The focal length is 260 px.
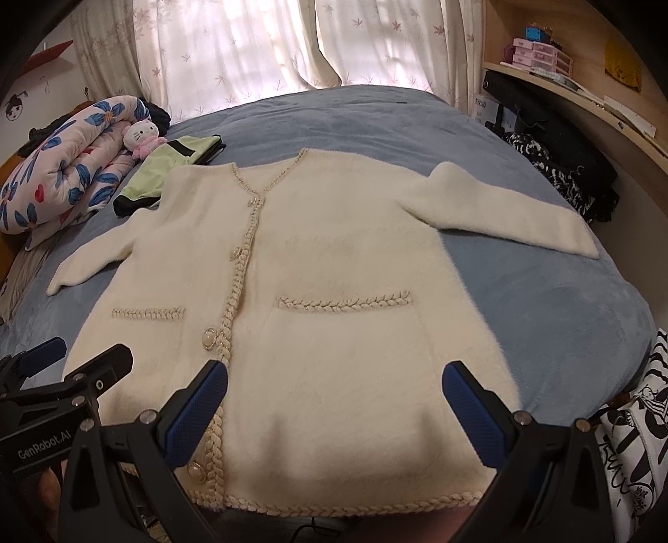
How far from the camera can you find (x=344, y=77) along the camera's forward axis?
0.995 m

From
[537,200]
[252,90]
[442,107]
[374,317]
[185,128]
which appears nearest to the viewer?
[374,317]

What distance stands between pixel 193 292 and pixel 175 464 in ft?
0.871

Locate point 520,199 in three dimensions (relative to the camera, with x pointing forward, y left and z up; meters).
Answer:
(0.370, -0.352, 0.167)

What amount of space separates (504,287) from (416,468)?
22.3 centimetres

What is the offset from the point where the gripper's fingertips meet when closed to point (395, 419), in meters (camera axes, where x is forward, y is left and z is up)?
(0.042, -0.045, -0.063)

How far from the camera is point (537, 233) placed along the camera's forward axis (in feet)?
1.009

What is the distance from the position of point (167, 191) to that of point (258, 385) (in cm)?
47.6

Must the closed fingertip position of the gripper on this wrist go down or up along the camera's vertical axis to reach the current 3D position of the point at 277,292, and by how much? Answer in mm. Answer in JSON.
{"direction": "up", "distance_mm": 31}

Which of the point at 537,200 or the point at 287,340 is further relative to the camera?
the point at 537,200

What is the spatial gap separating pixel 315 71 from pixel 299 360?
1373 millimetres

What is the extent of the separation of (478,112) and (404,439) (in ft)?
5.025

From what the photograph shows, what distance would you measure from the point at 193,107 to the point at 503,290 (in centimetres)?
156.5

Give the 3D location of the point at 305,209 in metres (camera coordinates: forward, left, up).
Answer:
(0.373, 0.045, 0.118)

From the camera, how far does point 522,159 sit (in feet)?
1.618

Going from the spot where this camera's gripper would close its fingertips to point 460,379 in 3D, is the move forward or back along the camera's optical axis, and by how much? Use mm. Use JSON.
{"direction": "back", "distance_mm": 41}

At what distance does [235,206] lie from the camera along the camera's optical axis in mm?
402

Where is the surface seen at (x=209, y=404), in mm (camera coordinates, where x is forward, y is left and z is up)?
(85, 50, -46)

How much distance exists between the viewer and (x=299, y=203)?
38.5 centimetres

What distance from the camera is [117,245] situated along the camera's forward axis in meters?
0.375

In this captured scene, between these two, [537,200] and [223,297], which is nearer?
[223,297]

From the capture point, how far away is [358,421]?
174 mm

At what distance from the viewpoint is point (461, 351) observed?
7.99 inches

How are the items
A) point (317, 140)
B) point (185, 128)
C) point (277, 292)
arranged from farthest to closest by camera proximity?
1. point (185, 128)
2. point (317, 140)
3. point (277, 292)

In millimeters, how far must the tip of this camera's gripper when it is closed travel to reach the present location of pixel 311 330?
112

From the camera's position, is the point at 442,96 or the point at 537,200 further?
the point at 442,96

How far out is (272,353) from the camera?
0.219 metres
